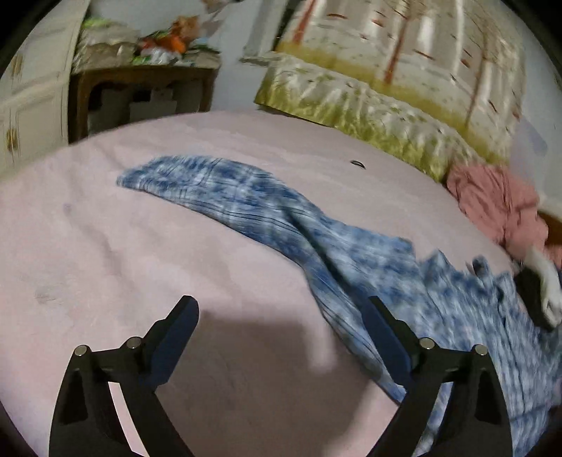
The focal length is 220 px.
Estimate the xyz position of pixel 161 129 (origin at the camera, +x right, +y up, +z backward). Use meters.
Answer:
(-0.271, 0.243, -0.393)

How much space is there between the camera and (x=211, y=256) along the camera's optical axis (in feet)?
0.56

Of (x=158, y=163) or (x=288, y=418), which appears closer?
(x=288, y=418)

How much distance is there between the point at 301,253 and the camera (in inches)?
7.53

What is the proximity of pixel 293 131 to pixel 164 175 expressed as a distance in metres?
0.55

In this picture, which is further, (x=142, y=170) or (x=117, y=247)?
(x=142, y=170)

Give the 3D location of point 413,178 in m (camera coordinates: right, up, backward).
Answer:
(0.544, 0.240, -0.744)

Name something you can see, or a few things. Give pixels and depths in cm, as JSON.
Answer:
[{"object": "pink bed sheet", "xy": [105, 246], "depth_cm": 13.8}]

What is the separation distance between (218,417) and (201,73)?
60.95 inches

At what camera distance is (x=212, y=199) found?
0.713 ft

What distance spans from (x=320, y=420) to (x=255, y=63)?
1.56m

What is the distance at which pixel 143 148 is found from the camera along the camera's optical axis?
0.30m

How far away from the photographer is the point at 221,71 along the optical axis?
1114 millimetres

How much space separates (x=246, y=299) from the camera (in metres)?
0.15

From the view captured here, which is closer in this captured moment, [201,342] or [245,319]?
[201,342]

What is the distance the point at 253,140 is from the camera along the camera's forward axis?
46.7cm

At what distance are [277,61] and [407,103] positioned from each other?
725 millimetres

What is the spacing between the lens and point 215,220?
0.21 metres
